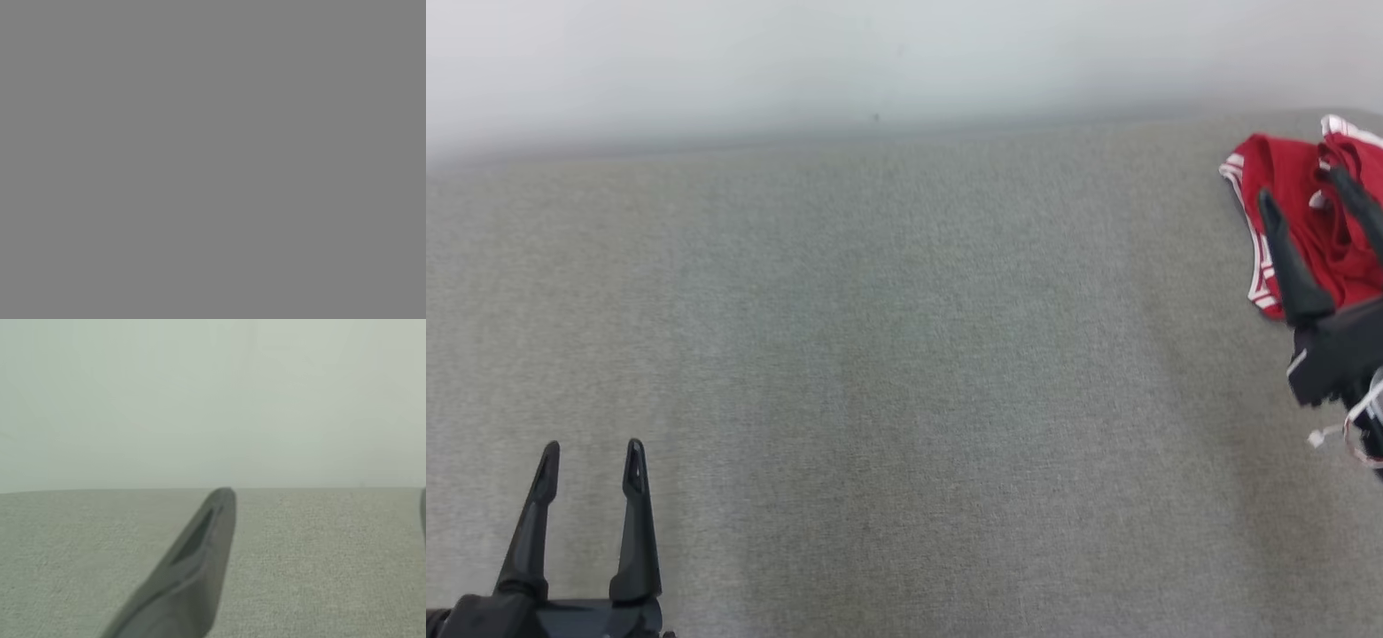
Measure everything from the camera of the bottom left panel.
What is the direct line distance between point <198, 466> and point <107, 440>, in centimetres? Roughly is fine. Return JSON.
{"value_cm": 12}
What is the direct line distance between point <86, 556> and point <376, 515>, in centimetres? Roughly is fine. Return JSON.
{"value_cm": 23}
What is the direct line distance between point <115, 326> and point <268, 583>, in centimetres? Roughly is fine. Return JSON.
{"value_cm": 39}
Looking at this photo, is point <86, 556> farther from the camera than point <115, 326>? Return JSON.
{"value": false}
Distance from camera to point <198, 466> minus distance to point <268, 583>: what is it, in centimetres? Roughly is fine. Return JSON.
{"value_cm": 32}
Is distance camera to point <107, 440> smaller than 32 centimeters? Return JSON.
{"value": false}
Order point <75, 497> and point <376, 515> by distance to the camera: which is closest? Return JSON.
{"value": "point <376, 515>"}
